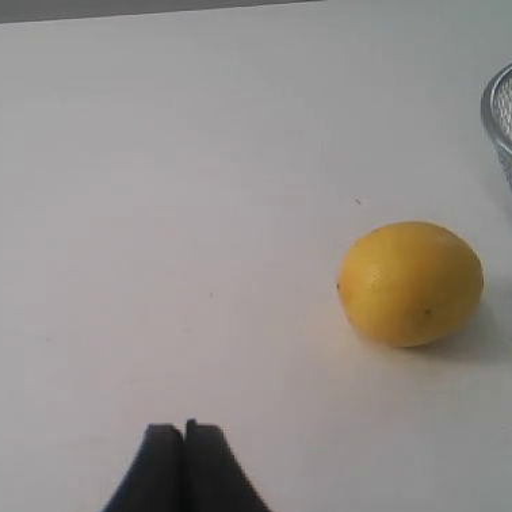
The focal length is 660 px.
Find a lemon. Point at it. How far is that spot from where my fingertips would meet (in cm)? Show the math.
Where the fingertips would meet: at (183, 472), depth ≈ 12.0 cm
Lemon: at (412, 283), depth ≈ 27.4 cm
Ahead = object depth - fingertip depth = 27.4 - 12.0 = 15.4 cm
Right of the fingertips ≈ 9.6 cm
Down from the fingertips ≈ -3.6 cm
Total distance = √(ahead² + right² + down²) = √(15.4² + 9.6² + (-3.6)²) = 18.5 cm
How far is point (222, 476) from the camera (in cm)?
9.6
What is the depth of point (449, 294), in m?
0.278
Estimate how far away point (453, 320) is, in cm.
28.8
